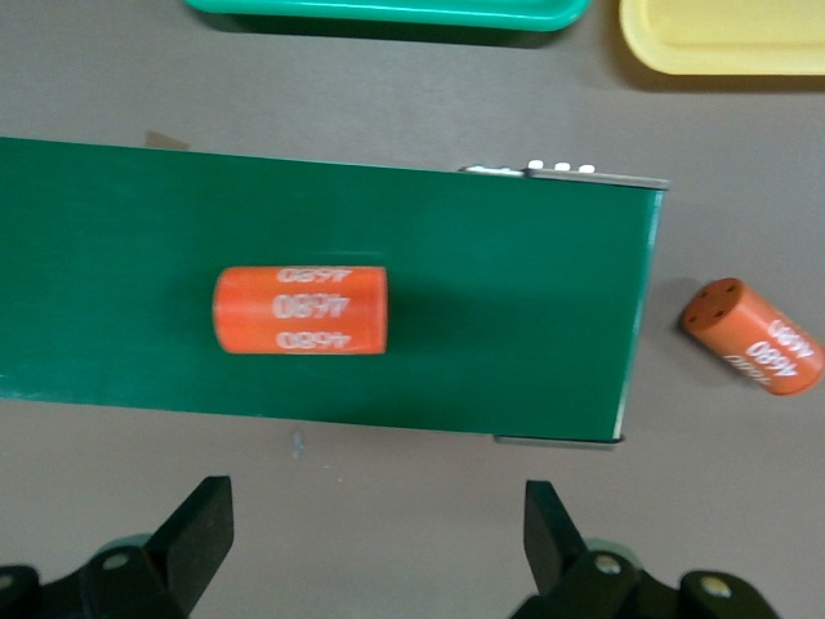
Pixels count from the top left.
Query: Should the camera swing left or right to bring the orange cylinder at [726, 316] toward the centre of the view?
Result: right
Query: If the camera rolled a full turn around its lens axis, which side of the image would the yellow tray at [679, 38] be on, left or right?
Result: right
Query: If the robot shifts sideways to the camera's left, does it go away from or toward the yellow tray at [679, 38]?
Result: away from
